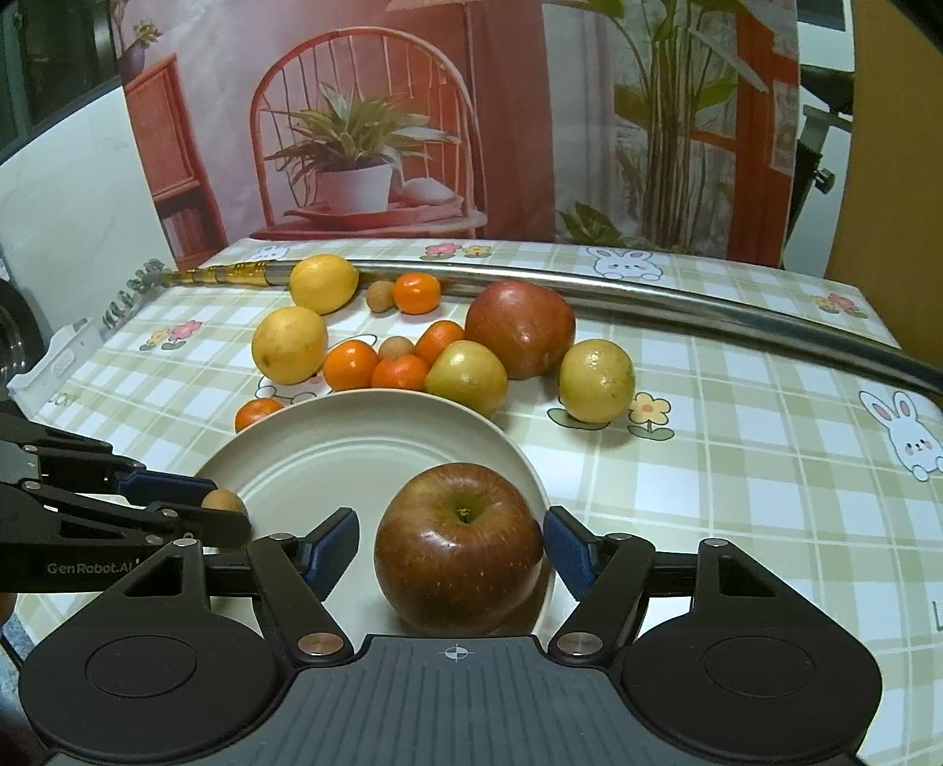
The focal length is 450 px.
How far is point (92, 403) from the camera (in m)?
0.345
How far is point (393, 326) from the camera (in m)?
0.359
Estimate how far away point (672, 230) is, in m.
0.577
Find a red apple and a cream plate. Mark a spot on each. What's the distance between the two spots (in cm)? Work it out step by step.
Red apple: at (460, 544), depth ≈ 12.6 cm
Cream plate: at (322, 456), depth ≈ 25.4 cm
Offset across the image ≈ 7.9 cm
Depth offset = 25.4 - 12.6 = 12.8 cm
Total distance = √(offset across the image² + depth offset²) = √(7.9² + 12.8²) = 15.0 cm
